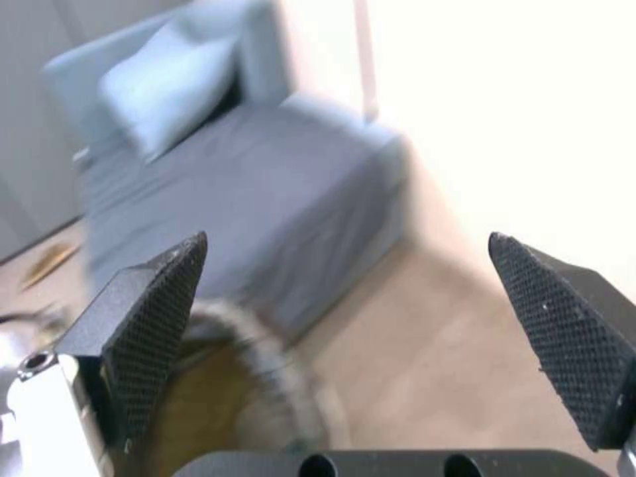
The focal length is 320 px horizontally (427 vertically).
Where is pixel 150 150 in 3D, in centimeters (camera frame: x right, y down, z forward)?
(-58.7, -23.0, 111.9)

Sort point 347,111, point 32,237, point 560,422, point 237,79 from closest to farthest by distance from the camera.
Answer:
point 560,422 < point 347,111 < point 237,79 < point 32,237

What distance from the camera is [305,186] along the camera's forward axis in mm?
745

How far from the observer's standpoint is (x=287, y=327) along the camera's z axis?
74.6 cm

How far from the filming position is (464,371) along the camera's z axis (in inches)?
27.55

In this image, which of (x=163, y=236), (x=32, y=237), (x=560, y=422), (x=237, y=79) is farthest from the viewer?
(x=32, y=237)

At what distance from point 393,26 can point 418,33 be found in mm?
72

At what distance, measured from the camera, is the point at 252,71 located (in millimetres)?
1207

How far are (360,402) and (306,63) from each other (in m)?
0.846

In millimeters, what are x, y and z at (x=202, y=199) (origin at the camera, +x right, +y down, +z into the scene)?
(-298, -75, 827)

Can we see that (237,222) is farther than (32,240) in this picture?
No

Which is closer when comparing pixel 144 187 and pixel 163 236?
pixel 163 236

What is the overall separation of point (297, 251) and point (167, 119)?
2.424 feet

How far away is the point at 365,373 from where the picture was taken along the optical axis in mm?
759

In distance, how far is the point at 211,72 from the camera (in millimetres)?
1189

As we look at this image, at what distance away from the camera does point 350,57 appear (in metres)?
0.925

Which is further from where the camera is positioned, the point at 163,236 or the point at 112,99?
the point at 112,99

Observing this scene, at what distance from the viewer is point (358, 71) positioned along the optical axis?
0.924m

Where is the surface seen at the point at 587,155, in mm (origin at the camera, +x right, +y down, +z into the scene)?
(457, -106, 548)

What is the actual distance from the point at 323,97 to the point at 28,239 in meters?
1.653

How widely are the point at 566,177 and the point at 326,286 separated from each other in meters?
0.508

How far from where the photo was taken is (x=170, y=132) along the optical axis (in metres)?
1.146

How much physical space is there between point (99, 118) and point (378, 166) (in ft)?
4.782
